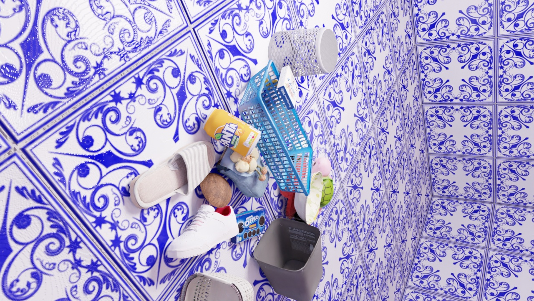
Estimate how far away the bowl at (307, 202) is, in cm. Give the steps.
Edge pixels: (317, 171), (308, 224)
True size ≈ 18.8 cm
Size in pixels = √((317 − 308)² + (224 − 171)²) = 54 px
Focal length ≈ 380 px
Distance from the camera = focal length × true size ÷ size in pixels = 380 × 18.8 ÷ 54 = 132.3 cm
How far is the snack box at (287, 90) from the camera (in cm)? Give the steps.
Edge pixels: (281, 70), (295, 108)
True size ≈ 12.4 cm
Size in pixels = √((295 − 281)² + (108 − 70)²) = 40 px
Distance from the camera = focal length × true size ÷ size in pixels = 380 × 12.4 ÷ 40 = 117.8 cm
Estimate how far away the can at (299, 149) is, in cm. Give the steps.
Edge pixels: (297, 133), (297, 164)
True size ≈ 11.5 cm
Size in pixels = 164 − 133 = 31 px
Distance from the camera = focal length × true size ÷ size in pixels = 380 × 11.5 ÷ 31 = 141.0 cm
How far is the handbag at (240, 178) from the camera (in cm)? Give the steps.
Edge pixels: (225, 150), (266, 187)
True size ≈ 16.1 cm
Size in pixels = √((266 − 225)² + (187 − 150)²) = 55 px
Distance from the camera = focal length × true size ÷ size in pixels = 380 × 16.1 ÷ 55 = 111.2 cm
